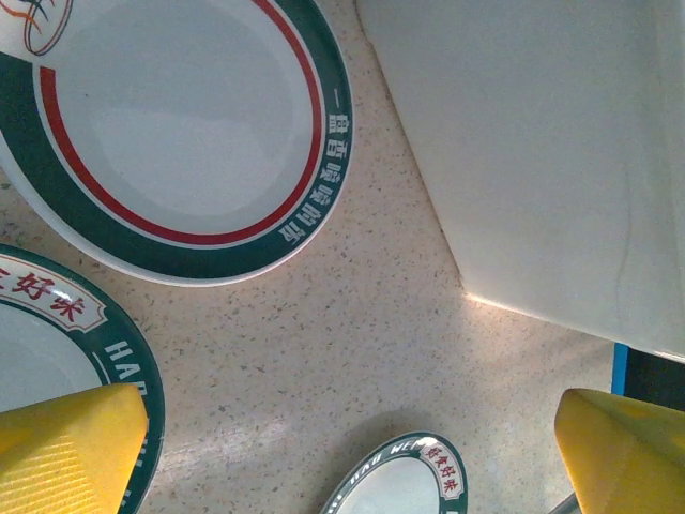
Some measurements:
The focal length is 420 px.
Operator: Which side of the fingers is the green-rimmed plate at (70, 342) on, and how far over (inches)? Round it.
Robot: 5 to the left
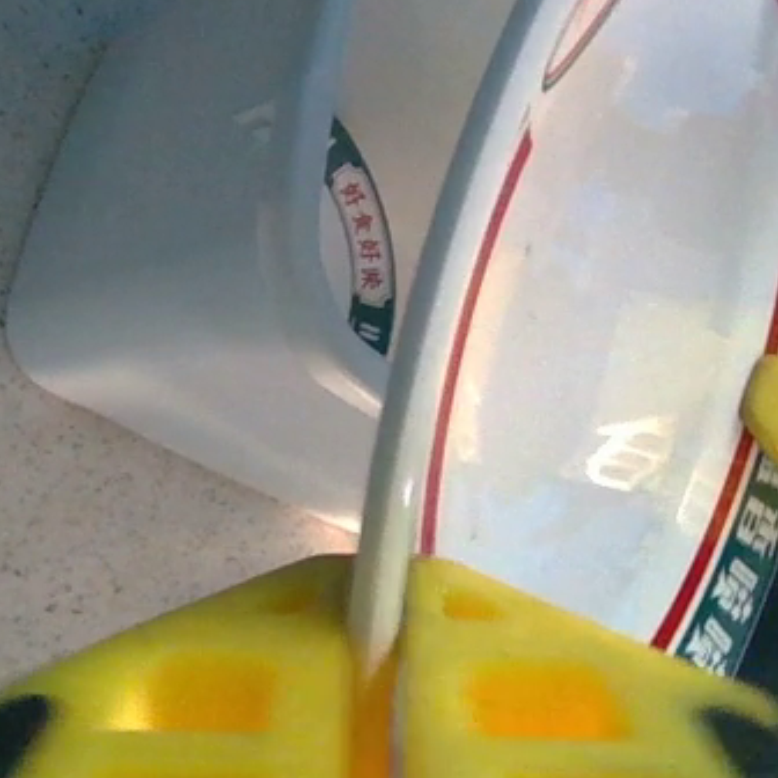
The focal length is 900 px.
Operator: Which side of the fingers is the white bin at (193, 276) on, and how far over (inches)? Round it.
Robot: 2 to the left
